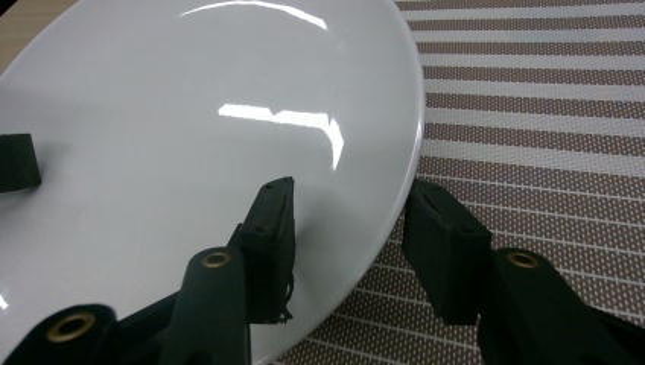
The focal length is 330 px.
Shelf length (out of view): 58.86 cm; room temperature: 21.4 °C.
Operator: Work out how far pixel column 411, row 55 is from the mat near column 548, row 120. I need it in centimetres. Reply in plain English.
Robot: That's roughly 11.9 centimetres.
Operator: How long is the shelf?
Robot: The shelf is 58.86 cm long.
Operator: Camera distance of pixel column 411, row 55, in centimetres? Reply in plain English.
Robot: Looks like 9.8 centimetres.
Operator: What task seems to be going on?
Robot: The gripper seems to be grasping or placing a plate by its rim.
Operator: I'd like the distance from the camera to pixel column 152, row 250. I need it in centimetres. Reply in plain English.
Robot: Its depth is about 11.9 centimetres.
Operator: Is pixel column 370, row 29 farther from the camera than the mat near column 548, row 120, or is it the other way around? Reply in plain English.
Robot: Probably the mat near column 548, row 120.
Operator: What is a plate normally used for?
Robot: A plate is normally used for serving and holding food.
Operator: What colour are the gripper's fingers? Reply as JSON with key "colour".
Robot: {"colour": "black"}
